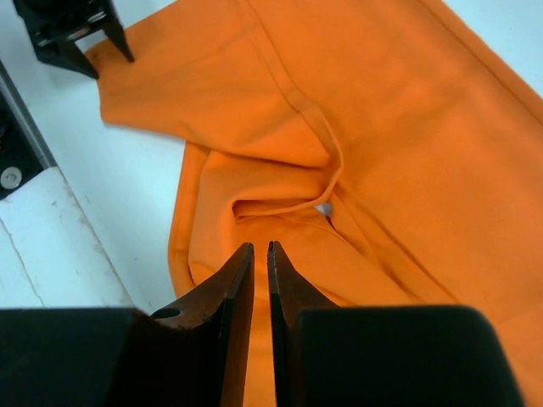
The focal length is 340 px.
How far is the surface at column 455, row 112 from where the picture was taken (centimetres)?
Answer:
37.6
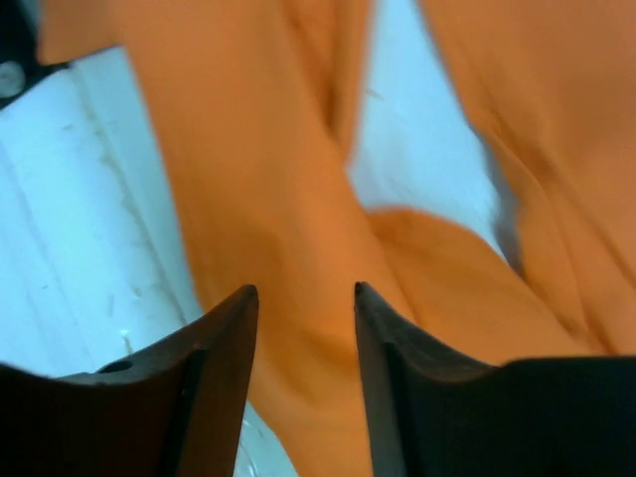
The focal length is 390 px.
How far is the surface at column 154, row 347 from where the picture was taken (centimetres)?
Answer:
8.8
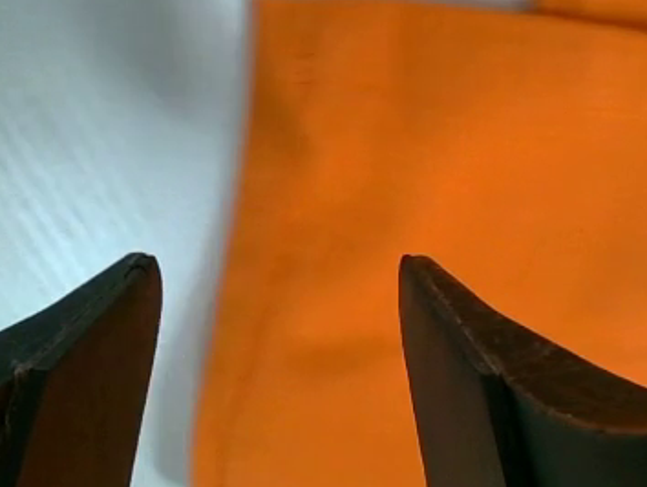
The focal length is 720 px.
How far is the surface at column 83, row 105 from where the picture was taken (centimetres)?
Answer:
17.2
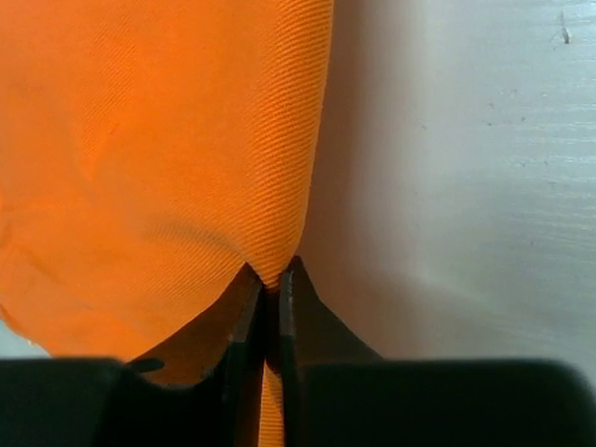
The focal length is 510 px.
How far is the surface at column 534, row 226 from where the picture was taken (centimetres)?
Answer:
15.3
